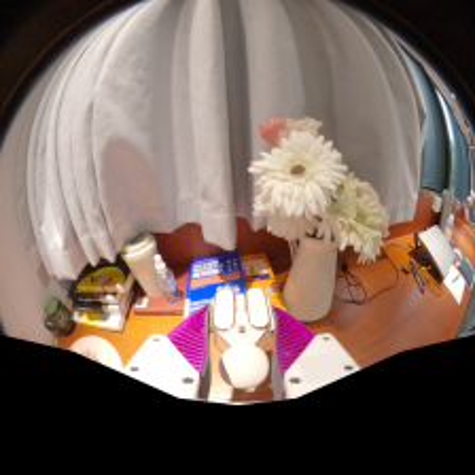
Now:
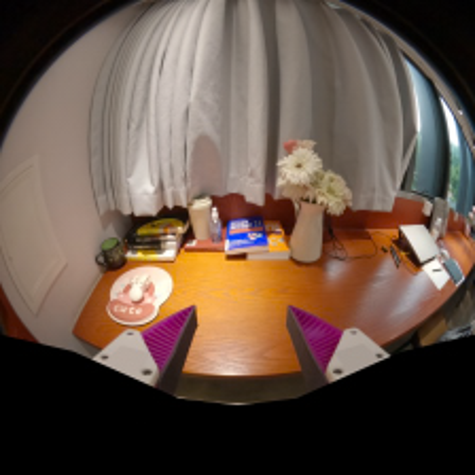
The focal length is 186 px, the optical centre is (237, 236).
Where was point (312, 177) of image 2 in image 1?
[331, 194]
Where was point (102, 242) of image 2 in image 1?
[47, 303]
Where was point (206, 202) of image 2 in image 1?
[145, 247]
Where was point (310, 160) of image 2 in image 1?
[322, 155]
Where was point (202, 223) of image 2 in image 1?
[148, 277]
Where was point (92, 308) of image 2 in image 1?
hidden
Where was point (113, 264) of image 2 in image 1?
[62, 329]
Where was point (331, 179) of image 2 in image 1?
[359, 191]
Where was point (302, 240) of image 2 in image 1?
[305, 292]
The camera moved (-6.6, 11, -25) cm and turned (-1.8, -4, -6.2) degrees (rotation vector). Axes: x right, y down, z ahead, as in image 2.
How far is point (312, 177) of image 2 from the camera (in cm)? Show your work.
Match in image 1: (331, 194)
Lens distortion: too large to triangulate
Depth ≈ 42.5 cm
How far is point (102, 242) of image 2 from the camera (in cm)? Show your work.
Match in image 1: (47, 303)
Lens distortion: too large to triangulate
Depth ≈ 56.9 cm
